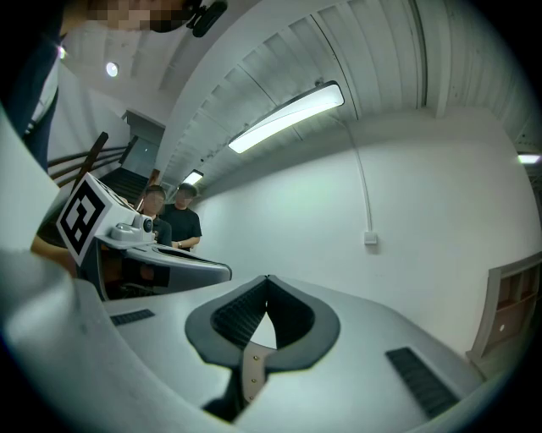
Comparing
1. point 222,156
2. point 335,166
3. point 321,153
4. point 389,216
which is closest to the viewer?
point 389,216

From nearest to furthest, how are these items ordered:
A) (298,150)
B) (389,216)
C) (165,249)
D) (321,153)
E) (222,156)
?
(165,249) → (389,216) → (321,153) → (298,150) → (222,156)

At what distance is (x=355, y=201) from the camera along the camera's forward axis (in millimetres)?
944

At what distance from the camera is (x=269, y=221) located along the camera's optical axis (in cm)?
148.4

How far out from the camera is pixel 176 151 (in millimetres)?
1877

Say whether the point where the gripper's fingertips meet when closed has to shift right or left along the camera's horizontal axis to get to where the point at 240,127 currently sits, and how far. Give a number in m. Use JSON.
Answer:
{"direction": "left", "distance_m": 0.369}

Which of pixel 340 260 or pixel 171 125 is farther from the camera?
pixel 171 125

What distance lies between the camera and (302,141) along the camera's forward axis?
150.7cm

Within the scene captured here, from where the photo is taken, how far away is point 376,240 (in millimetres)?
743

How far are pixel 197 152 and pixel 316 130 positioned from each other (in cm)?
191.5

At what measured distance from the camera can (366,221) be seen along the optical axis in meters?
0.851

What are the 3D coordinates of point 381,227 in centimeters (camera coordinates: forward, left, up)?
(76.6, -82.1, -10.6)

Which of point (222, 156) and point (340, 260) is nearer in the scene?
point (340, 260)

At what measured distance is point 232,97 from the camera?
3.408 feet

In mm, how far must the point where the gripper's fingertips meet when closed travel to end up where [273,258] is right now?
1272

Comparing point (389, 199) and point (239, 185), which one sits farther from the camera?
point (239, 185)

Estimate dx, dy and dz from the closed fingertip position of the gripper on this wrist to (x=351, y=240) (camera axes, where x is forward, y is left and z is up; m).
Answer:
(0.780, -0.642, -0.158)

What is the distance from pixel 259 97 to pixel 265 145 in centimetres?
72.0

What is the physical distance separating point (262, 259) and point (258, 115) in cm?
165.3

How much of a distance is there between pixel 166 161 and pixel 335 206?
2.785 meters

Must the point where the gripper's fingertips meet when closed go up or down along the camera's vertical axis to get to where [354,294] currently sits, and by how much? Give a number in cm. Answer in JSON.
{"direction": "down", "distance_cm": 54.8}

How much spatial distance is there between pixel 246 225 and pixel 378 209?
1.499 m

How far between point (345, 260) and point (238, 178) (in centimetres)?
204.7

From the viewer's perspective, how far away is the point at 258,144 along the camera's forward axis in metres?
1.707

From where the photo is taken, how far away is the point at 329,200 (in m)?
1.094

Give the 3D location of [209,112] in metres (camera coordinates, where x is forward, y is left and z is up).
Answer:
(1.193, 0.721, 1.209)

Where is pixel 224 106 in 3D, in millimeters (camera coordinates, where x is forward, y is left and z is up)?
(1143, 511, 1202)
